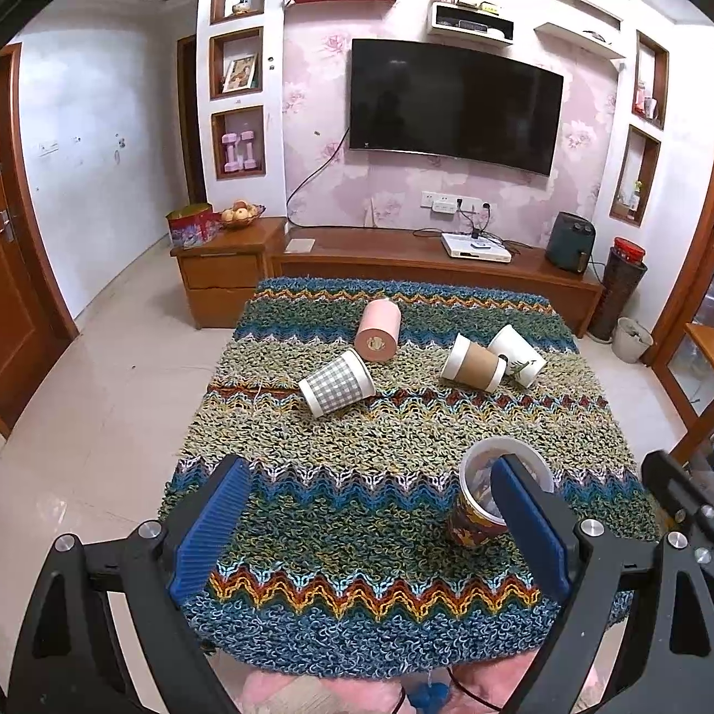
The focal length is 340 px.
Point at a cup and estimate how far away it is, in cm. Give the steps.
Pixel: (339, 383)
Edge pixels: (306, 401), (367, 368)
Size in pixels = √((367 - 306)² + (401 - 368)²) = 69 px
Physical size ≈ 8.5 cm
Distance from the camera = focal length × physical size / size in pixels = 340 × 8.5 / 69 = 41.9 cm
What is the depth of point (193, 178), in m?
2.494
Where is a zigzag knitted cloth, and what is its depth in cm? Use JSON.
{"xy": [339, 573], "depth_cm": 29.9}
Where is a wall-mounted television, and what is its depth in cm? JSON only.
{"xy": [419, 98], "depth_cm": 122.0}
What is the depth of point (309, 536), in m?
0.327
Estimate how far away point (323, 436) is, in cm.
42.3
